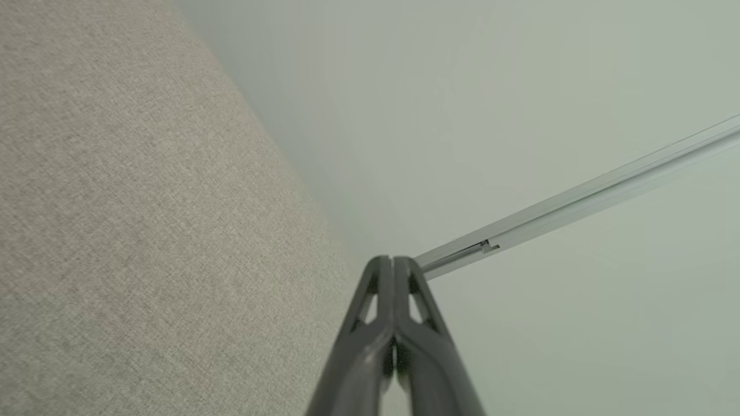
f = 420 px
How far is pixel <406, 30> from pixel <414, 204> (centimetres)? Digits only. 29.8
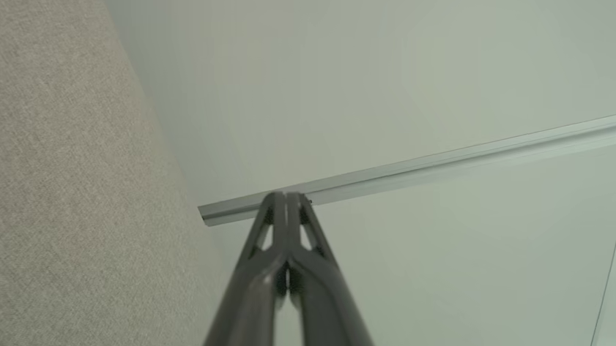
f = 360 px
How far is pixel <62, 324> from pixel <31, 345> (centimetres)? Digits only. 2.1
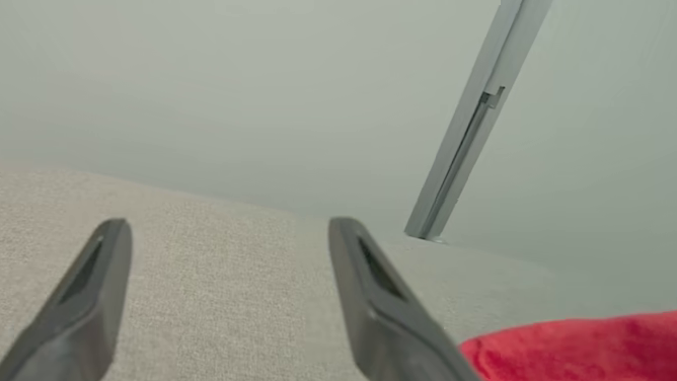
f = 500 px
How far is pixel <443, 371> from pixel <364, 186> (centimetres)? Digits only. 74.3
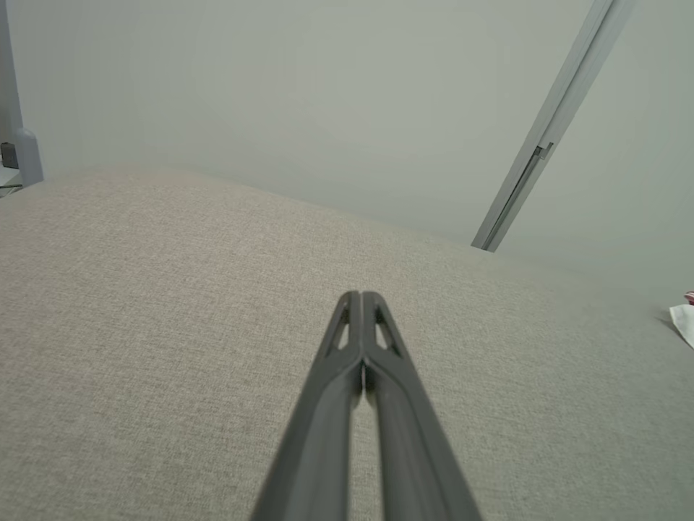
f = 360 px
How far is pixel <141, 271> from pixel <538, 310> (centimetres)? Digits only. 36.3
